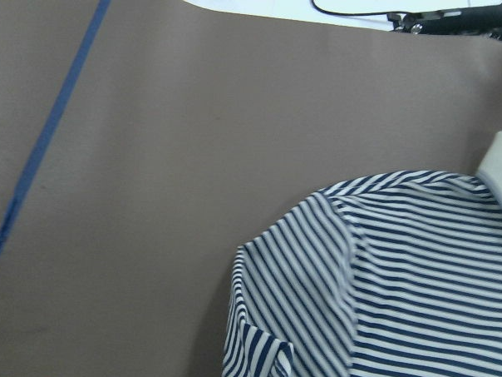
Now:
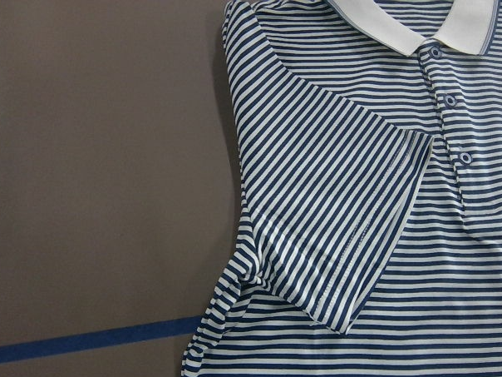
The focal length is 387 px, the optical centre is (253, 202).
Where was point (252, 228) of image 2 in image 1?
out of view
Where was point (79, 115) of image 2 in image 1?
[164, 274]
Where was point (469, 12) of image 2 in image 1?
out of view
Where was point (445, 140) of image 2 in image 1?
out of view
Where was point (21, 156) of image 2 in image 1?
[86, 313]
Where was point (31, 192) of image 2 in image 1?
[84, 366]
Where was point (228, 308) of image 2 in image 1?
out of view
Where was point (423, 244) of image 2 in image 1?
out of view
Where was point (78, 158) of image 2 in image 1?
[149, 333]
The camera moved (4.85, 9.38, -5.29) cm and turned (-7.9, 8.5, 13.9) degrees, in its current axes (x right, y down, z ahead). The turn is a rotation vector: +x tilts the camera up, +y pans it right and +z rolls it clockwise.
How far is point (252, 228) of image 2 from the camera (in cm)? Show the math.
Match in image 1: out of view, so can't triangulate
Estimated depth ≈ 25.7 cm
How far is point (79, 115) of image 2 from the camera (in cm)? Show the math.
Match in image 1: (164, 274)
Lens distortion: small
Without the rotation = (164, 274) rotated by (7.9, -8.5, -13.9) degrees = (118, 249)
Disparity in y = 249 − 115 = 134 px
Pixels from centre = 249 − 202 = 47 px
Depth = (focal length × move down − pixels from centre × move ahead) / disparity = (387 × 9.38 − 47 × (-5.29)) / 134 = (3630.06 − (-248.63)) / 134 = 3878.69 / 134 = 28.9 cm
